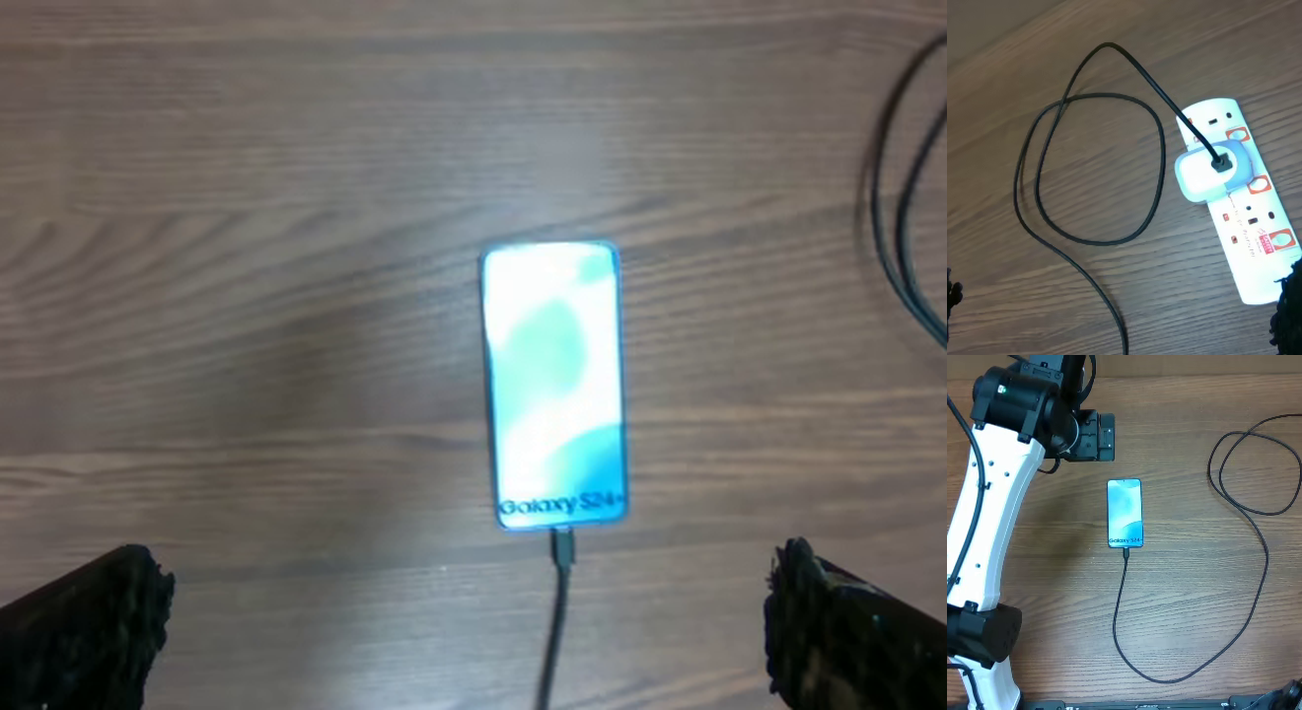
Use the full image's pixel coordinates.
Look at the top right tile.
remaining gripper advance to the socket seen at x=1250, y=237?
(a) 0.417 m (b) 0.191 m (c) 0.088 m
(b) 0.191 m
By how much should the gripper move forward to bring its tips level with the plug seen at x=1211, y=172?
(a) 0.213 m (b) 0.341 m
(a) 0.213 m
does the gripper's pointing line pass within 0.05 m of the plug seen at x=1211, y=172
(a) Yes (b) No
(b) No
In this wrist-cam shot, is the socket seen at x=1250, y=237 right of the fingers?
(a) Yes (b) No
(a) Yes
